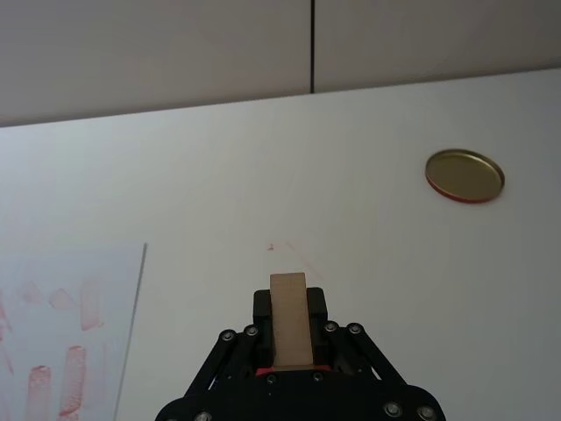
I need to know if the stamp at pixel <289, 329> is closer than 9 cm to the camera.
no
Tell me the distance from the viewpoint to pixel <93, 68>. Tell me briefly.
It's 36.3 cm away.
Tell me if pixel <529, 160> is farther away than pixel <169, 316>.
yes
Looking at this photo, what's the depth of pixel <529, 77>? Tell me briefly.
Roughly 39.7 cm from the viewpoint.
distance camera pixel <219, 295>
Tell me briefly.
Looks like 25.2 cm.
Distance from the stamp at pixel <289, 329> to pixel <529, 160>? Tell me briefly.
Looks like 29.8 cm.
